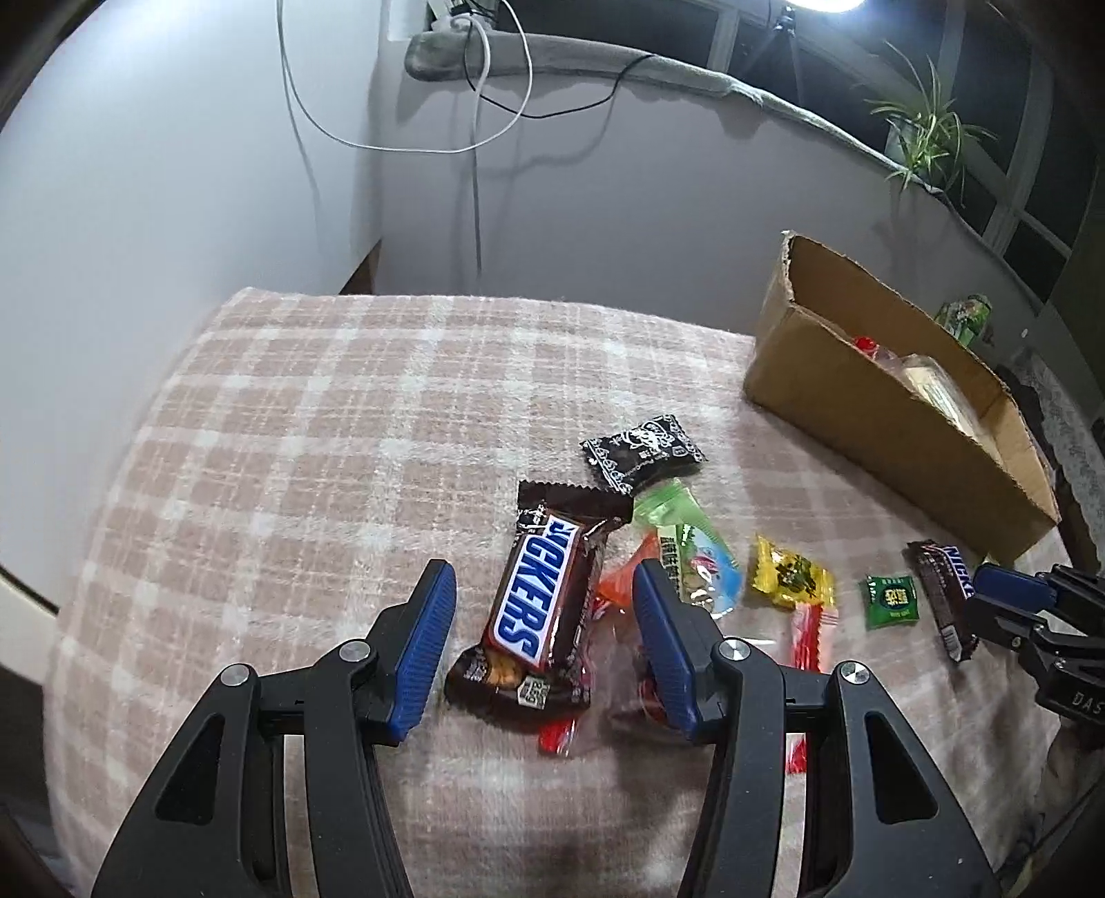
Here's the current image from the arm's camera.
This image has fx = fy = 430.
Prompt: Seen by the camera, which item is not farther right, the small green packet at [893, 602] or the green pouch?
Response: the green pouch

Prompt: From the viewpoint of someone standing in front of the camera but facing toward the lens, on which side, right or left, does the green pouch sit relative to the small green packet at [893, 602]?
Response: right

